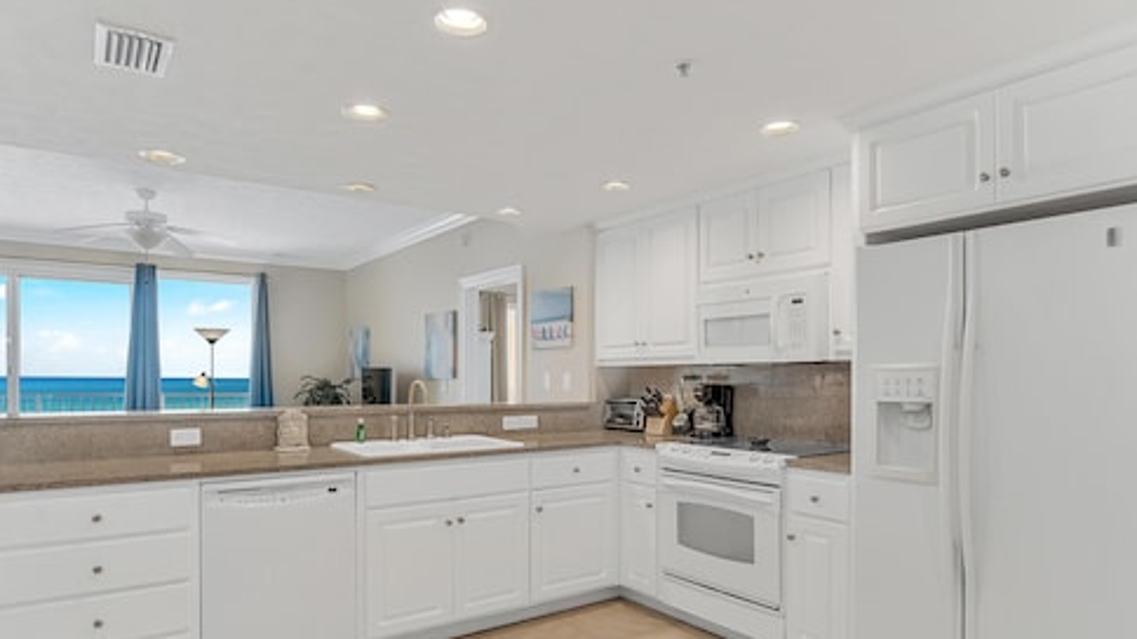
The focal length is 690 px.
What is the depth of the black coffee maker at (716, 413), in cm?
397.3
